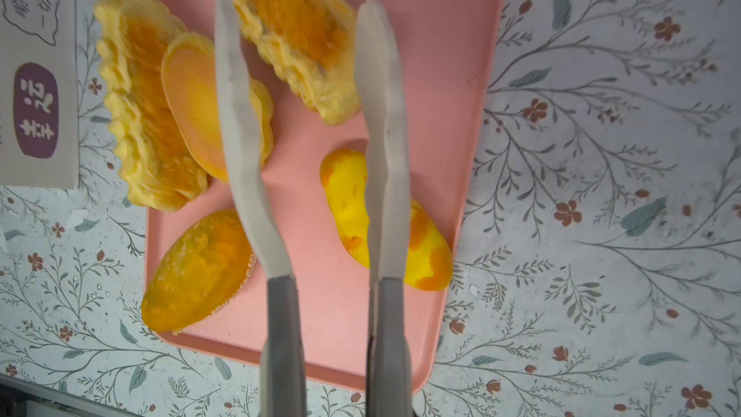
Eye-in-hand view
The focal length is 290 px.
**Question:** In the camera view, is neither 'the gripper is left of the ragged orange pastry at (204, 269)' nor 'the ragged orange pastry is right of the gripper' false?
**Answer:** No.

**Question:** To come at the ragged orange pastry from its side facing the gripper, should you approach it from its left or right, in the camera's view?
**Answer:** Right.

